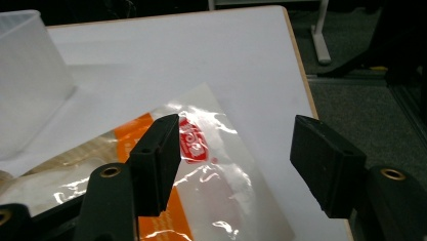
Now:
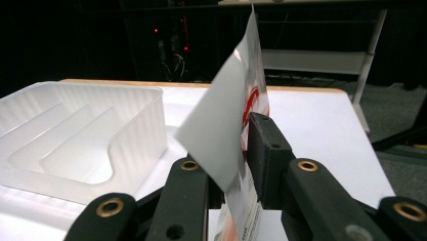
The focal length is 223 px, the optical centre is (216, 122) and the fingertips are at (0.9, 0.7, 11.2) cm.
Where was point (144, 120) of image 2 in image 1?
[17, 53]
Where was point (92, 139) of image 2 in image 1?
out of view
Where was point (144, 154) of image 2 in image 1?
[33, 93]
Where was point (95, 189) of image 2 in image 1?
out of view
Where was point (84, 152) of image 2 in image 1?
out of view
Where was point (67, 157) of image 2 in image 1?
out of view
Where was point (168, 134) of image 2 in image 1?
[78, 74]
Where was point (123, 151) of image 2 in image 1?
out of view
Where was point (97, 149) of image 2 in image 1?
out of view
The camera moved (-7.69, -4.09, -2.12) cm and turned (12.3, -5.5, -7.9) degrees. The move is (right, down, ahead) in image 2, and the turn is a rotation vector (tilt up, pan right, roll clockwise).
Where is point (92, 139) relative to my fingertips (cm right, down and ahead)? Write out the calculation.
Same point in image 1: out of view, so can't triangulate
Estimated depth ≈ 29.6 cm
Right of the camera = (x − centre x) × depth ÷ focal length = (92 − 216) × 29.6 ÷ 223 = -16.5 cm
Down from the camera = (y − centre y) × depth ÷ focal length = (139 − 122) × 29.6 ÷ 223 = 2.3 cm
Offset = (right, down, depth) − fingertips = (-16.5, 2.3, 29.6) − (0.9, 0.7, 11.2) = (-17.4, 1.6, 18.4) cm
Between the fingers? no
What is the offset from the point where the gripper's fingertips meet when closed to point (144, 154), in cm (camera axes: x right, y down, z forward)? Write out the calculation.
Same point in image 1: (33, 93)
Lens distortion: small
Without the rotation = (33, 93) rotated by (-12.3, 5.5, 7.9) degrees = (71, 120)
Shift in x = 71 − 144 = -73 px
Pixels from centre = 71 − 216 = -145 px
Depth = (focal length × move right − pixels from centre × move ahead) ÷ shift = (223 × (-7.69) − (-145) × (-2.12)) ÷ (-73) = (-1714.87 − 307.4) ÷ (-73) = -2022.27 ÷ (-73) = 27.7 cm
Right of the camera = (x − centre x) × depth ÷ focal length = (144 − 216) × 27.7 ÷ 223 = -8.9 cm
Down from the camera = (y − centre y) × depth ÷ focal length = (154 − 122) × 27.7 ÷ 223 = 4.0 cm
Offset = (right, down, depth) − fingertips = (-8.9, 4.0, 27.7) − (0.9, 0.7, 11.2) = (-9.8, 3.3, 16.5) cm
Between the fingers? no
